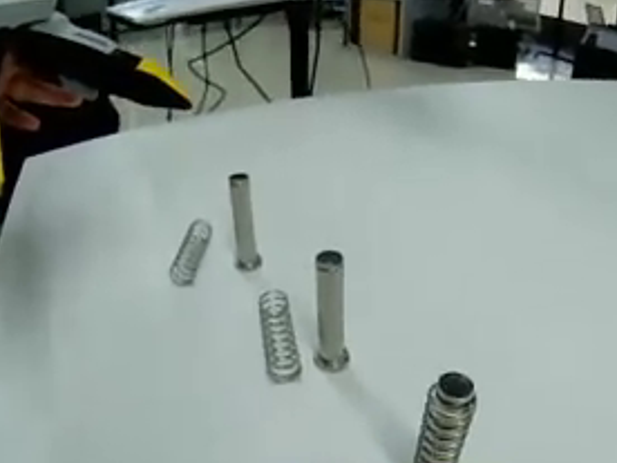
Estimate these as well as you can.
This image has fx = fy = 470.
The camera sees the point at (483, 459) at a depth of 6 in.
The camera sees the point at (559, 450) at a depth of 6 in.
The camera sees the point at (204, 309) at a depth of 10 in.
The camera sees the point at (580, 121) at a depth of 23 in.
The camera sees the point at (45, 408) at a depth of 8 in.
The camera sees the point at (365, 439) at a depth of 7 in.
